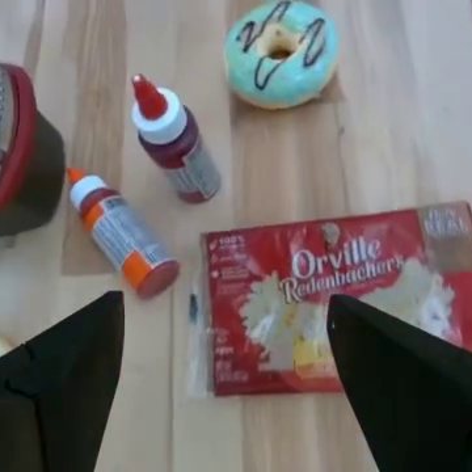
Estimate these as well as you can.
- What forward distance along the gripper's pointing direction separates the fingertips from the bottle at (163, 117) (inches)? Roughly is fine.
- about 5 in
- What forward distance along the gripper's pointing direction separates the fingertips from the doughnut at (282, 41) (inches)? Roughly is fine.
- about 9 in
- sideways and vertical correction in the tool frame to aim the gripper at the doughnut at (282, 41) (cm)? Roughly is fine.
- 6 cm to the right, 8 cm up
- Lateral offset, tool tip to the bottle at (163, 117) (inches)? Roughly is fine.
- 1 in to the left
